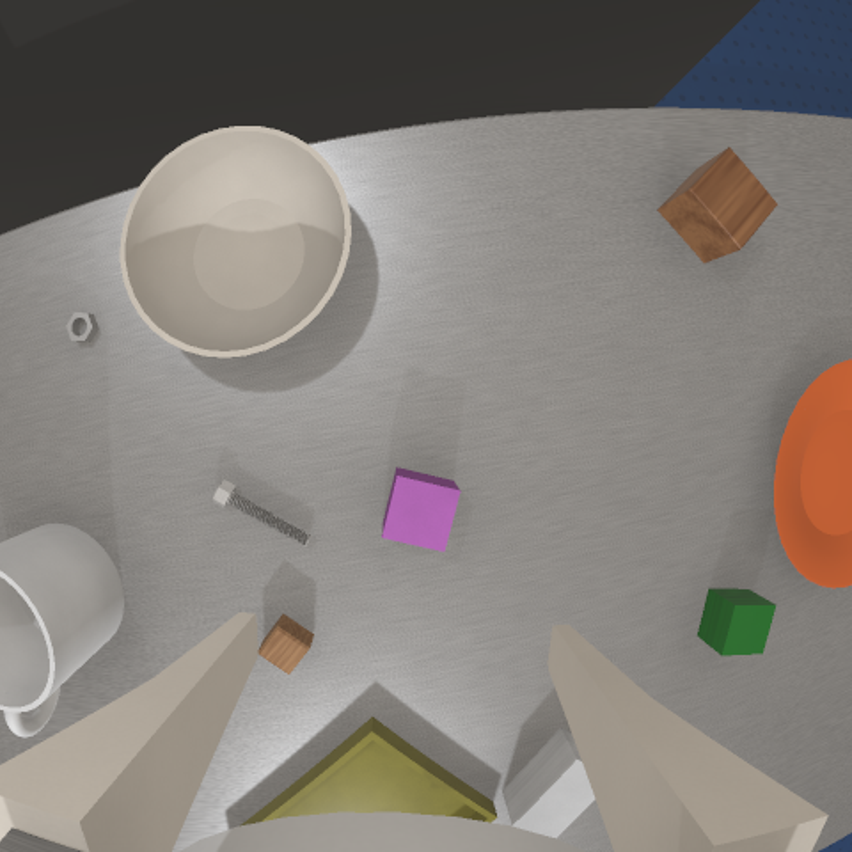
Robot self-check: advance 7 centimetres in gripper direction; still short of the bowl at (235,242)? Yes.
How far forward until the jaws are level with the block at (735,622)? Around 14.3 centimetres.
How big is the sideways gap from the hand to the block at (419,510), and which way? Right by 0.6 centimetres.
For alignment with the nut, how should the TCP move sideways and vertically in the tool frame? Left by 19.2 centimetres, up by 10.2 centimetres.
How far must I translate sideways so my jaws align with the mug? Left by 24.2 centimetres.
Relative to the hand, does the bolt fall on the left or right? Left.
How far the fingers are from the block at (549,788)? Around 22.8 centimetres.
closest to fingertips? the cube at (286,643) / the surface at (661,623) The cube at (286,643).
